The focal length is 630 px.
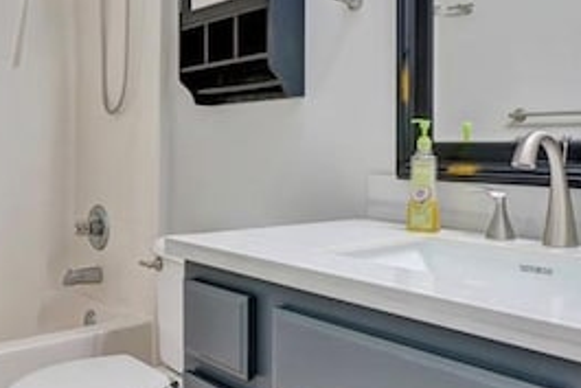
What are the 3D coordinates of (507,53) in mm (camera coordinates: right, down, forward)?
(430, -284, 1283)

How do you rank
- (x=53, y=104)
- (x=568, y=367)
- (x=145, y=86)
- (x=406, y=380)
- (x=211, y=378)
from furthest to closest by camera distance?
(x=53, y=104)
(x=145, y=86)
(x=211, y=378)
(x=406, y=380)
(x=568, y=367)

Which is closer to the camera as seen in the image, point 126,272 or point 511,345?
point 511,345

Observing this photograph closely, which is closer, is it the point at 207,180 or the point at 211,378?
the point at 211,378

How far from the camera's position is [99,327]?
2.07 meters

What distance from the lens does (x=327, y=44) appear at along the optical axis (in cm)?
159

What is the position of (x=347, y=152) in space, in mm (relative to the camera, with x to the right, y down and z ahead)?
(135, -106, 1560)

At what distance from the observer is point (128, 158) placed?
7.59 feet

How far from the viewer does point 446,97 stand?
1363 millimetres

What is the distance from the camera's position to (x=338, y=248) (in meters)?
1.12

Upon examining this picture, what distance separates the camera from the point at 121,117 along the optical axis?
7.70 ft

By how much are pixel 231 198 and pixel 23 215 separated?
3.61 feet

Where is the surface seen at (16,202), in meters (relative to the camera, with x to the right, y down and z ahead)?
(-1.12, 0.03, 2.51)

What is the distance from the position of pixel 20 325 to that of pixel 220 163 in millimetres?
1221

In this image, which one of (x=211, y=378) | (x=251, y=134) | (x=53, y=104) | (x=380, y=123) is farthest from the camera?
(x=53, y=104)

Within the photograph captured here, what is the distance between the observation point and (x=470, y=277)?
114 centimetres

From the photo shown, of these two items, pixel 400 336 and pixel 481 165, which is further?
pixel 481 165

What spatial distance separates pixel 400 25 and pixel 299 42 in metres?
0.33

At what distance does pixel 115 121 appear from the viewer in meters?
2.39

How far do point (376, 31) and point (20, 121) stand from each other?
1.67 m

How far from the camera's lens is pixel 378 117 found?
149 cm

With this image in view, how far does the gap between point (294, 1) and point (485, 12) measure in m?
0.51

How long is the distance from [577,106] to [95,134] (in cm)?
188
